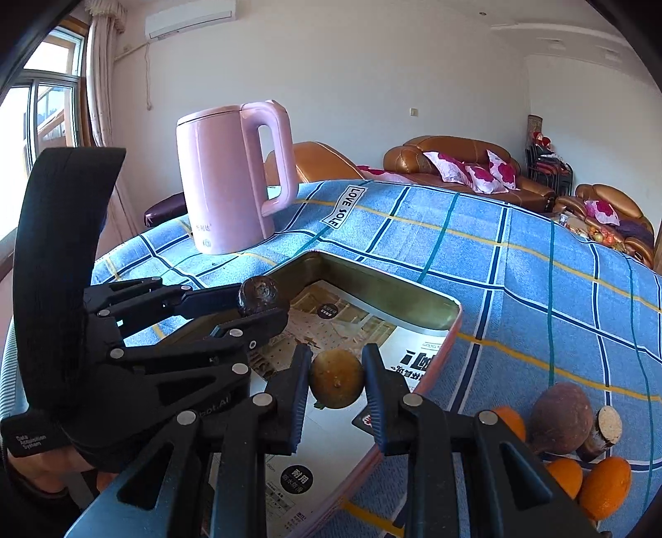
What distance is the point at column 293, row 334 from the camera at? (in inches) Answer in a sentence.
The point at column 293, row 334 has a depth from the camera of 8.3 inches.
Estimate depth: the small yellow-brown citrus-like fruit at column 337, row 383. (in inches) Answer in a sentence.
The camera depth at the small yellow-brown citrus-like fruit at column 337, row 383 is 3.9 inches.
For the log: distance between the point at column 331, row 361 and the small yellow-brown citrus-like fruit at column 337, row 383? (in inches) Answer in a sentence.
Taking depth into account, the point at column 331, row 361 and the small yellow-brown citrus-like fruit at column 337, row 383 are 0.4 inches apart.
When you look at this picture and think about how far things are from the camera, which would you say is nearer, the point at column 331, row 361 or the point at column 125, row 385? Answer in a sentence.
Checking the point at column 331, row 361 against the point at column 125, row 385, the one with less depth is the point at column 125, row 385.
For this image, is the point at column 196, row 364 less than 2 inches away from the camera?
no
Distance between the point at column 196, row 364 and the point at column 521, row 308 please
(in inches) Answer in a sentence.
The distance of the point at column 196, row 364 from the point at column 521, row 308 is about 10.7 inches.
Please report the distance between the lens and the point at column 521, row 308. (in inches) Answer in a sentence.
The point at column 521, row 308 sits 8.1 inches from the camera.
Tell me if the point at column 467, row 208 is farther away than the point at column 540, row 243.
yes
